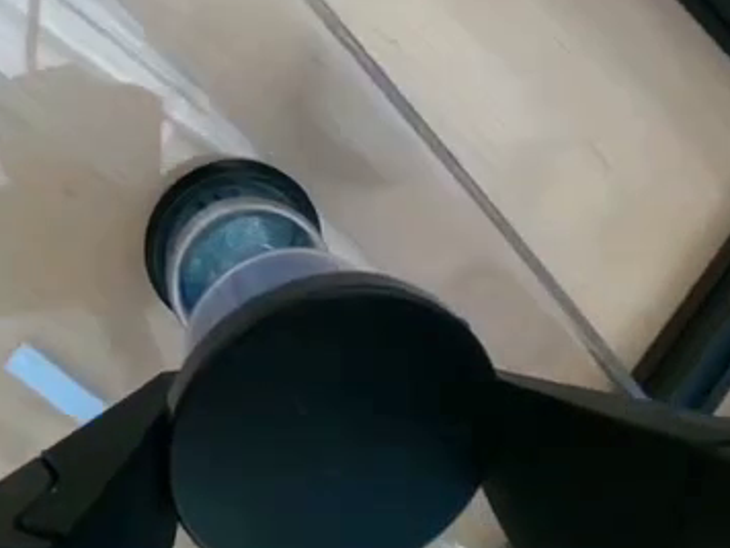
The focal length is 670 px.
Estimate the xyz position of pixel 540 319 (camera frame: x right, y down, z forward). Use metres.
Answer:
(0.057, 0.015, 0.232)

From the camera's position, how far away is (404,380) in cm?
9.1

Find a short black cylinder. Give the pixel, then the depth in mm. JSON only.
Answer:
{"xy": [325, 425], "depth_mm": 89}

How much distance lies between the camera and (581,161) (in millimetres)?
225

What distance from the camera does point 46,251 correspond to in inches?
6.66

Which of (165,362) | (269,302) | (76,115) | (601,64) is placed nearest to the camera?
(269,302)

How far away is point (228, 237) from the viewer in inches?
5.81

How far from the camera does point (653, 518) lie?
69 millimetres

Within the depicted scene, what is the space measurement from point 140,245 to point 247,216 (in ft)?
0.139

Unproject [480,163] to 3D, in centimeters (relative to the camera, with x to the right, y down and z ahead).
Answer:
(3.4, -3.4, 21.2)

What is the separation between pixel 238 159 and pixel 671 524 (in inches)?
5.58

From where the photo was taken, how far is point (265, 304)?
0.280 feet

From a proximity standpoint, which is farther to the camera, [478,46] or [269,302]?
[478,46]

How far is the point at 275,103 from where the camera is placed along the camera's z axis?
0.607ft

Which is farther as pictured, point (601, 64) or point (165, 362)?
point (601, 64)

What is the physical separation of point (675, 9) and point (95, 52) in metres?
0.178

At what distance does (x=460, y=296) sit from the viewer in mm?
219

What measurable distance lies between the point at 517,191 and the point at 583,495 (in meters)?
0.150
